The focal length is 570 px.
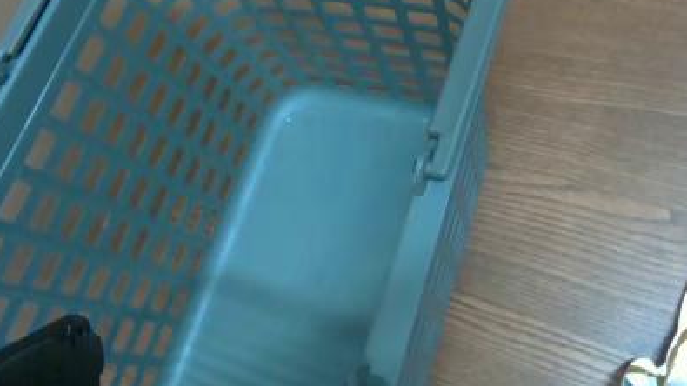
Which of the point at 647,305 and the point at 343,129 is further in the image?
the point at 343,129

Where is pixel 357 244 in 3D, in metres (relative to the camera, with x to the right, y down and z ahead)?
(0.014, 0.045, 0.517)

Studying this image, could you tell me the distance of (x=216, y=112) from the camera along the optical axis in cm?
51.7

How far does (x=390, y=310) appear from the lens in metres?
0.231

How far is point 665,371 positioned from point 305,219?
0.325 meters

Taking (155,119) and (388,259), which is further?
(388,259)

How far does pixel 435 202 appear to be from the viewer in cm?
24.0

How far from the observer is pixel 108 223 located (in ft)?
1.450

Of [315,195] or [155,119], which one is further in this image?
[315,195]

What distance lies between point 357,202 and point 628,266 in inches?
9.53

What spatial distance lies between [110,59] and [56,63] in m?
0.045

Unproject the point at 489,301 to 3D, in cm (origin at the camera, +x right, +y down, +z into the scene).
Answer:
(12.6, 9.3, 48.3)

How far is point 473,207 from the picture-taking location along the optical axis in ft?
1.668

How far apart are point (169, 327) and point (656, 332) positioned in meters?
0.414

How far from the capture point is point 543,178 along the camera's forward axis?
498 millimetres

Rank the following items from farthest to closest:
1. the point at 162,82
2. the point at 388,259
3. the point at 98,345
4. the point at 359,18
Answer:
the point at 388,259 → the point at 162,82 → the point at 359,18 → the point at 98,345

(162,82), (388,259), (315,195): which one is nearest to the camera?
(162,82)

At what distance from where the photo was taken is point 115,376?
86 millimetres

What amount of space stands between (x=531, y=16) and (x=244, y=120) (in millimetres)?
308

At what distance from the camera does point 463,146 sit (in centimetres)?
24.6

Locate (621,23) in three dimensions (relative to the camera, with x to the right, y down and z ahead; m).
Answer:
(0.271, -0.165, 0.515)

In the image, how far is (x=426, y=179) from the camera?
242mm

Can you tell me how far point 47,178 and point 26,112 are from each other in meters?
0.048
